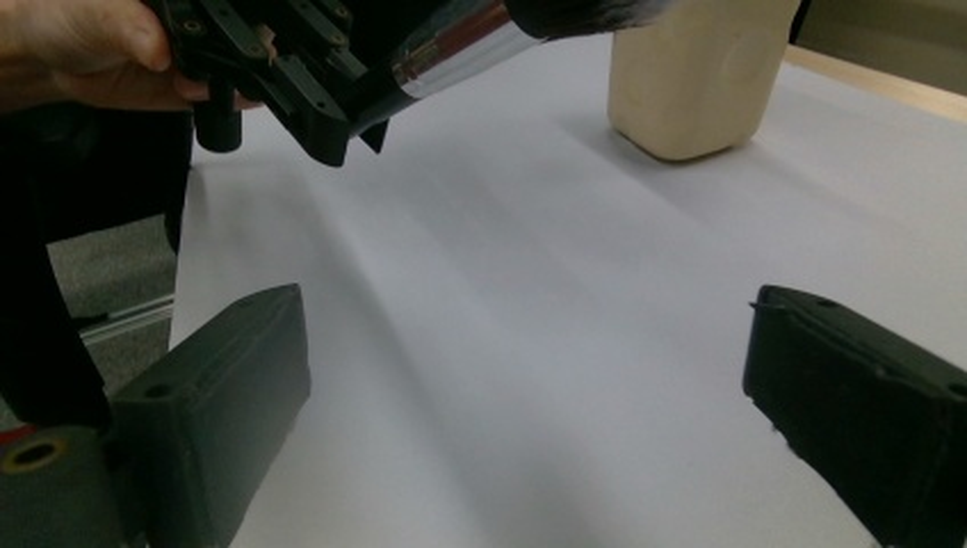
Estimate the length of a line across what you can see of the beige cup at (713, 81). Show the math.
Real span ≈ 9.6 cm
Edges: (610, 81), (774, 81)
Span in the image = 774 - 610 = 164 px
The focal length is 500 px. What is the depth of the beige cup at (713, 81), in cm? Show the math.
Depth = focal length × real span / span in the image = 500 × 9.6 / 164 = 29.3 cm
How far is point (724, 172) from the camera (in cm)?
30.7
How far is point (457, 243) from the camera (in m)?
0.274
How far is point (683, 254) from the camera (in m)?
0.251
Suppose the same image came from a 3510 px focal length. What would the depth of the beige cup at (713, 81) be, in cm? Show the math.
Depth = focal length × real span / span in the image = 3510 × 9.6 / 164 = 205.5 cm
